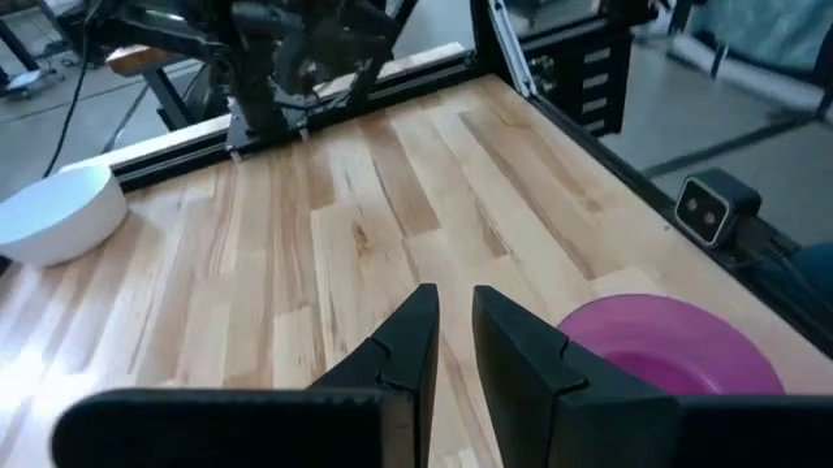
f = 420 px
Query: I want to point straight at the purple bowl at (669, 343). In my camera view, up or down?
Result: In this camera frame, the fingers aim at the purple bowl at (669, 343) once they move down.
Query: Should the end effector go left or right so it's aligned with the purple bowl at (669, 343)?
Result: To grasp the purple bowl at (669, 343), the jaws have to slide right.
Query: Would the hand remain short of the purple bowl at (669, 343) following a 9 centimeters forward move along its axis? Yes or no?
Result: Yes
